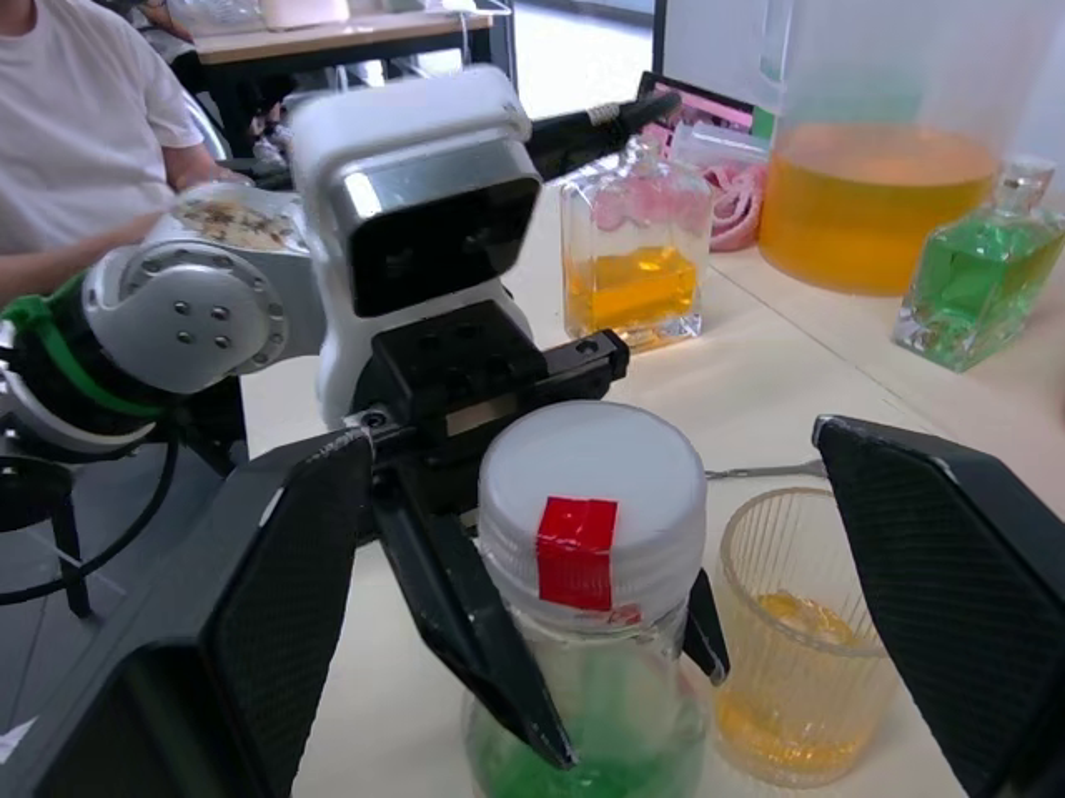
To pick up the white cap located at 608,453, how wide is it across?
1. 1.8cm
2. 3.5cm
2.
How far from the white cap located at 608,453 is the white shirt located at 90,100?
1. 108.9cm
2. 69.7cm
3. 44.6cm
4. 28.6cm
1.
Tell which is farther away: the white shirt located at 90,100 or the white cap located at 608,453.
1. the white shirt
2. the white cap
1.
